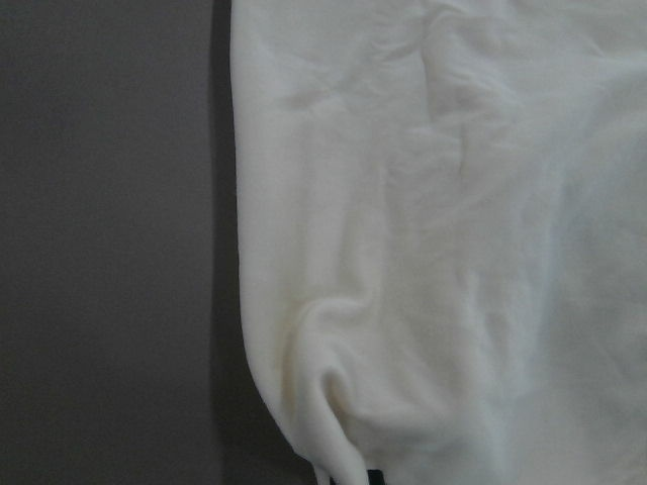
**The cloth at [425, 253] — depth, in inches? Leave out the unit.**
7.1

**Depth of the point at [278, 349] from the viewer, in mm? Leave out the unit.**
167

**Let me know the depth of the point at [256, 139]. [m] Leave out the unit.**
0.178

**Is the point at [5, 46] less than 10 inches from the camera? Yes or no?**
Yes

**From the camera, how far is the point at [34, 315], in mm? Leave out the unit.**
153

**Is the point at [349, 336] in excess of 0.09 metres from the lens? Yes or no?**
Yes

